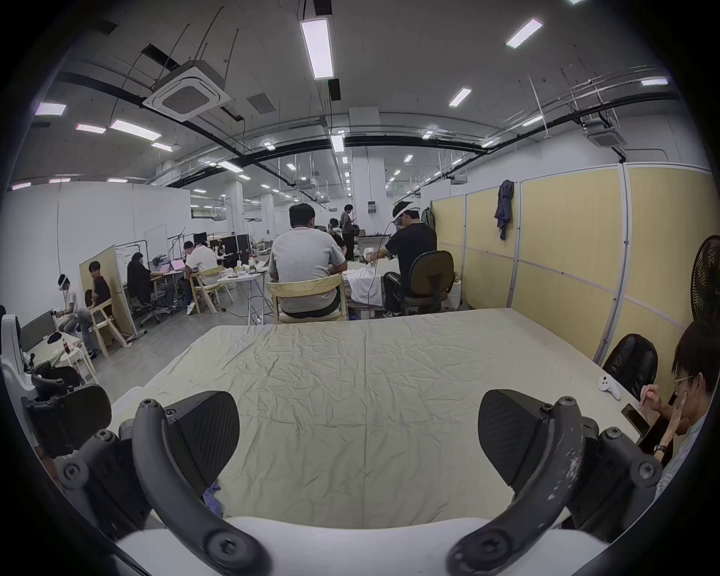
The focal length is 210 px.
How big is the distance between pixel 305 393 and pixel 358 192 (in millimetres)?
6541

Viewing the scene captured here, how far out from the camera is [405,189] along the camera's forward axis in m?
7.472

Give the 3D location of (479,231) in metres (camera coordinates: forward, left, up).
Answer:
(2.030, -1.296, 0.621)

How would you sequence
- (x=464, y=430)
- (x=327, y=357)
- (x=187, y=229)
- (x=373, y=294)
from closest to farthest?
(x=464, y=430) → (x=327, y=357) → (x=373, y=294) → (x=187, y=229)

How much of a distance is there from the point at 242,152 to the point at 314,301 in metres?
6.938

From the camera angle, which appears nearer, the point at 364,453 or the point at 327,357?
the point at 364,453

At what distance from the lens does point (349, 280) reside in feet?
7.277

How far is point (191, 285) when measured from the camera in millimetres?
2711

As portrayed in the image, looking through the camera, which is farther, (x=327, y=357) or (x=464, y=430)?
(x=327, y=357)

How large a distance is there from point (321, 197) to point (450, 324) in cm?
743.8

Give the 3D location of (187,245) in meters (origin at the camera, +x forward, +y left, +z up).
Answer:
(3.162, 3.322, 0.840)

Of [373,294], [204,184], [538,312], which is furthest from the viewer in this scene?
[204,184]

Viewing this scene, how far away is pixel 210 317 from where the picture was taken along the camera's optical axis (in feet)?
8.730

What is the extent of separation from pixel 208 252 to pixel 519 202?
13.297 feet

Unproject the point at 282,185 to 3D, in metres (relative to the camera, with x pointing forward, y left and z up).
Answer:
(7.472, 3.092, 4.123)

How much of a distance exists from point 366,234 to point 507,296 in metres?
5.289

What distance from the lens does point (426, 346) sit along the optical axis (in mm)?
896

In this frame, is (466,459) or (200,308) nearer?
(466,459)

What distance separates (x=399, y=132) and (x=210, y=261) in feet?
20.930

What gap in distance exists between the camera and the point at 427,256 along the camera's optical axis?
61.33 inches

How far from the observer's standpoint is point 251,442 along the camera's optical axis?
0.447m

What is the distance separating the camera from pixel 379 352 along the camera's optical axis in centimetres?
88.9

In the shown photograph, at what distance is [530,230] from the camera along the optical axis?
4.124 feet
